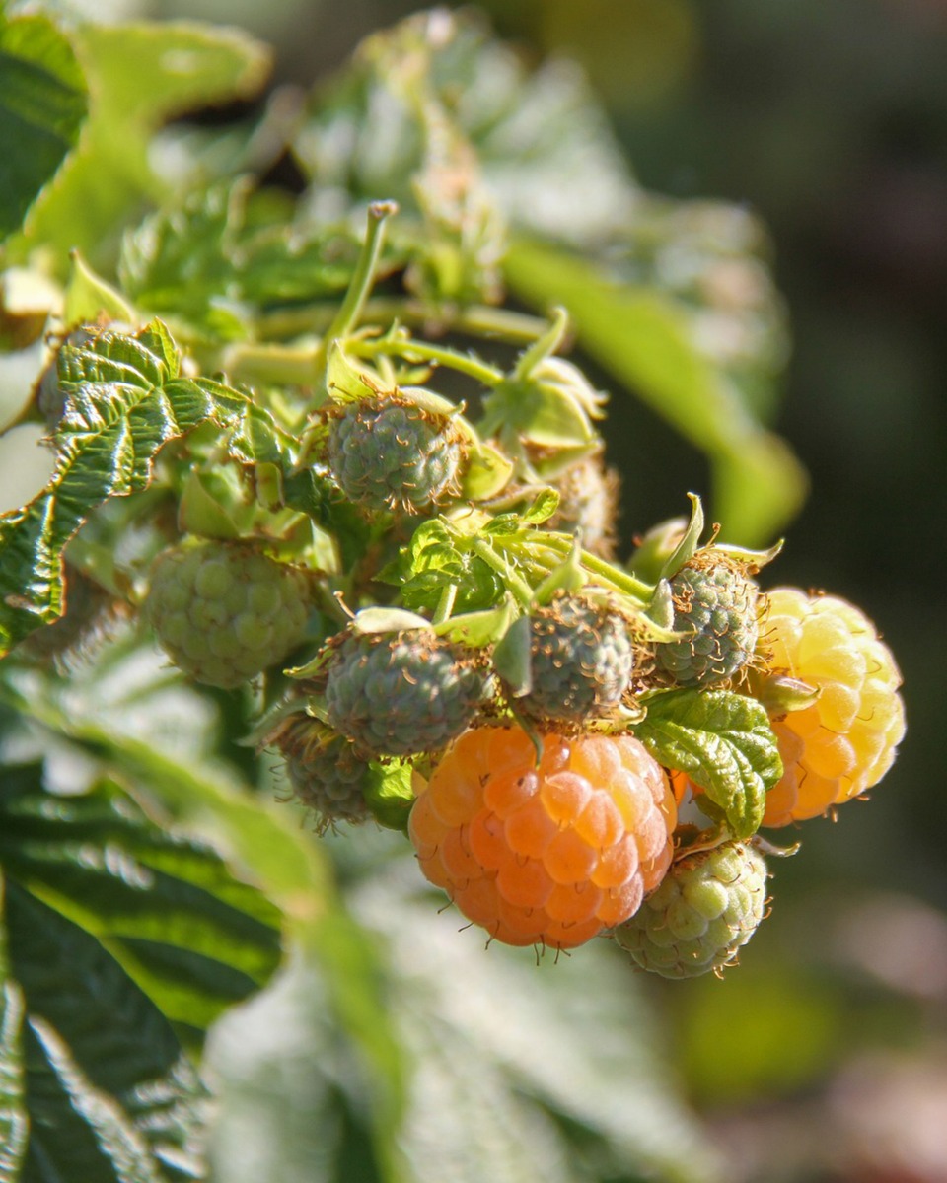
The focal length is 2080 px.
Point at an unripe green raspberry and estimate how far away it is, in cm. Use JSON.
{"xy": [402, 691], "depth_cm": 14.9}
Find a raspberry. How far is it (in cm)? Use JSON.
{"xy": [544, 832], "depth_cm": 15.3}
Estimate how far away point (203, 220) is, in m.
0.200
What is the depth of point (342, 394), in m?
0.164
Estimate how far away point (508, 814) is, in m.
0.153
